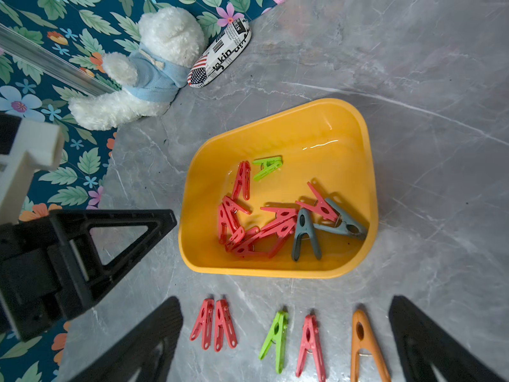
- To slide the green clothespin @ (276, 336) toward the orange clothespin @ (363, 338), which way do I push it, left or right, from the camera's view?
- right
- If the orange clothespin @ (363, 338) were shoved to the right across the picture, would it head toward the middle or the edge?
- the edge
